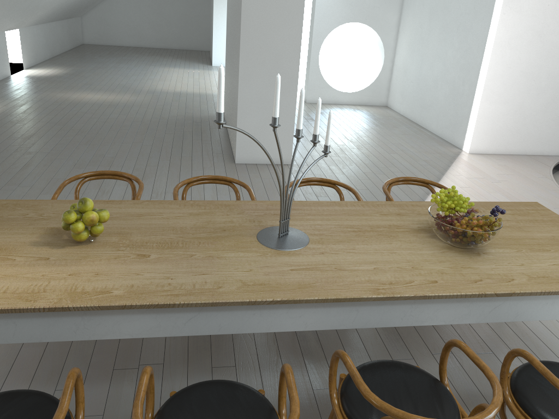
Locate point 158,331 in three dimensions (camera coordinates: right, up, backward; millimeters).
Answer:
(-483, -545, -1933)

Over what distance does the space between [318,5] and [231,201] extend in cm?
748

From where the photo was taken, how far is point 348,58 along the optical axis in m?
16.7

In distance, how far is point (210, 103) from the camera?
362 inches

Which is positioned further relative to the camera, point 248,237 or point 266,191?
point 266,191

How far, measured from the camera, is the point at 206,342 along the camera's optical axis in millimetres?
2850

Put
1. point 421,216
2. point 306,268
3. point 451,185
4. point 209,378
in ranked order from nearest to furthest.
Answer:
point 306,268
point 209,378
point 421,216
point 451,185

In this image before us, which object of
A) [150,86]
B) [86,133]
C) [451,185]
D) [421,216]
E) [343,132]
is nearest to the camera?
[421,216]

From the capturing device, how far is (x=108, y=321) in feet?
6.17

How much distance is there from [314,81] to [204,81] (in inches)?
119

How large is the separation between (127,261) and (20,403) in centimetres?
65

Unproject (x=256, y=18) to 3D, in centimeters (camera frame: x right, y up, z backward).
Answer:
(-25, 196, -538)

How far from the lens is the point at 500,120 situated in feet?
23.2

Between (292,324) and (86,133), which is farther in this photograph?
(86,133)

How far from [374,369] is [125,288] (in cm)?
108

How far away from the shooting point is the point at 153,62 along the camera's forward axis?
13919 mm

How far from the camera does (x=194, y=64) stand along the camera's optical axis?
14231 millimetres

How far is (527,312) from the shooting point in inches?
87.1

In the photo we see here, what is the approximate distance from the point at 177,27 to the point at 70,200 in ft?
52.9

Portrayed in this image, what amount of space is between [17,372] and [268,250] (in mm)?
1494

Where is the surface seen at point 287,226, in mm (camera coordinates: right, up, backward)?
(42, -158, -2418)

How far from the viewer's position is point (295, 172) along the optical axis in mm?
5815

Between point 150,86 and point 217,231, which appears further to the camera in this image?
point 150,86
